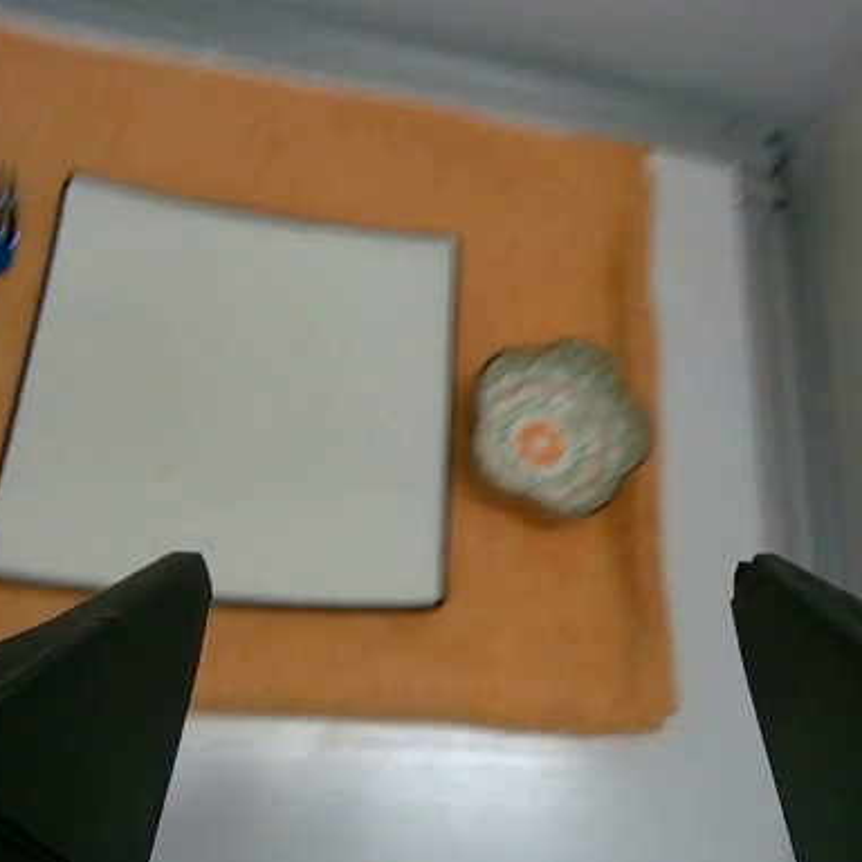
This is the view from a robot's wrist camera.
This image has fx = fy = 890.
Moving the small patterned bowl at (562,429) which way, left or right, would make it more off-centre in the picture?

Right

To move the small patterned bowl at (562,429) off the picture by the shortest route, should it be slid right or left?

Right

